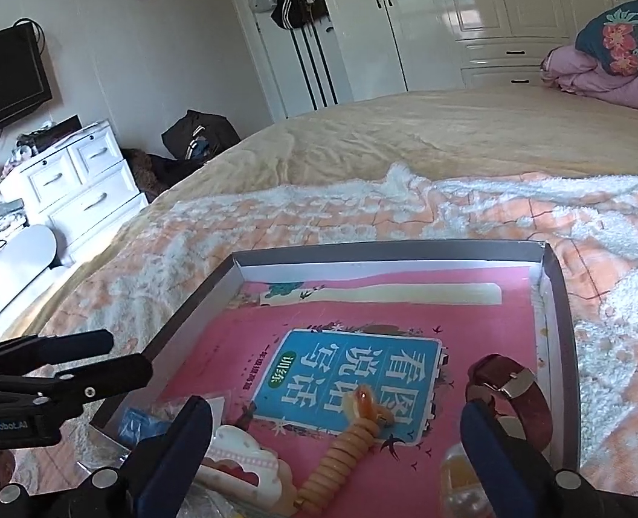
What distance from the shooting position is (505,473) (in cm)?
7.0

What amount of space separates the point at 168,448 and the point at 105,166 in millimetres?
1777

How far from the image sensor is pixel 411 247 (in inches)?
12.04

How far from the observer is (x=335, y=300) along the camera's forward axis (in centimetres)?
32.1

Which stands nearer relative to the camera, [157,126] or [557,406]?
[557,406]

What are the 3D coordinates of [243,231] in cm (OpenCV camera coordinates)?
(-11.0, -4.1, 53.5)

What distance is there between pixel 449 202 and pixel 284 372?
24.7 centimetres

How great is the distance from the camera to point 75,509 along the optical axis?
0.050 m

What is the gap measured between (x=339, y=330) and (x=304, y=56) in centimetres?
337.4

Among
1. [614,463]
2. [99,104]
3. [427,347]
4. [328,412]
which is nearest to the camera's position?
[614,463]

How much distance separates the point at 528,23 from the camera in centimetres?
179.9

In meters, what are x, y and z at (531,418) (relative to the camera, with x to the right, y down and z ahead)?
(0.083, 0.060, 0.117)

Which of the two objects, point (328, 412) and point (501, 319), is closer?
point (328, 412)

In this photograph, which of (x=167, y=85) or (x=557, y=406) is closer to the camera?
(x=557, y=406)

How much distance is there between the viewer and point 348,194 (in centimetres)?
54.4

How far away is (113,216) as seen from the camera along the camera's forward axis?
4.993 ft

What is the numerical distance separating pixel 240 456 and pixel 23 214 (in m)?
1.569

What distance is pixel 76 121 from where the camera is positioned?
1424 mm

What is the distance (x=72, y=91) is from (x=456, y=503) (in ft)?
7.373

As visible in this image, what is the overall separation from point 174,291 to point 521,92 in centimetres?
142.2

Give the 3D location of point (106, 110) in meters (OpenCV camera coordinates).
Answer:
(-1.229, -0.897, 1.777)

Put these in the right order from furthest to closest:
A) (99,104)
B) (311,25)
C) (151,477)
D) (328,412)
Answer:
(311,25) > (99,104) > (328,412) > (151,477)

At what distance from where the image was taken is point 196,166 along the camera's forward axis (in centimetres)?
197.7
